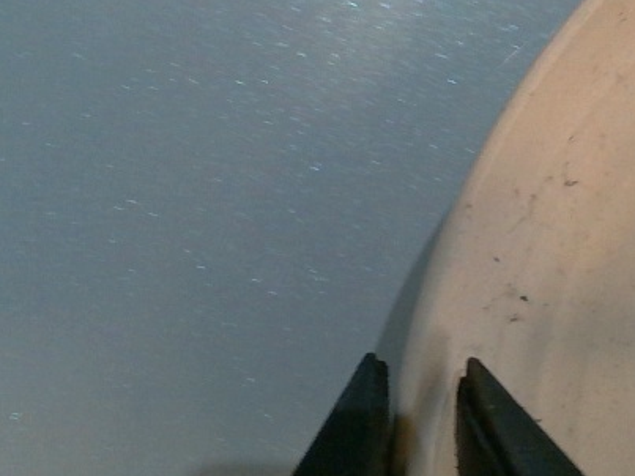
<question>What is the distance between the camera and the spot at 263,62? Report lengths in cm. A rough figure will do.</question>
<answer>Close to 13 cm.</answer>
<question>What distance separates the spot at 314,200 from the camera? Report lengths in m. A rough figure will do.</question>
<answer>Maybe 0.13 m.</answer>
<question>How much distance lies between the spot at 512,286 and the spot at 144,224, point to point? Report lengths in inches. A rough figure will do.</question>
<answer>Roughly 3 in.</answer>
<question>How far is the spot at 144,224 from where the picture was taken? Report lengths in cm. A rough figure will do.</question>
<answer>About 13 cm.</answer>
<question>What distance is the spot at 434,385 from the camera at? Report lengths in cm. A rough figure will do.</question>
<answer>Looks like 10 cm.</answer>
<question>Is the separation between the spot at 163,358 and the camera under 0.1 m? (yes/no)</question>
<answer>No</answer>
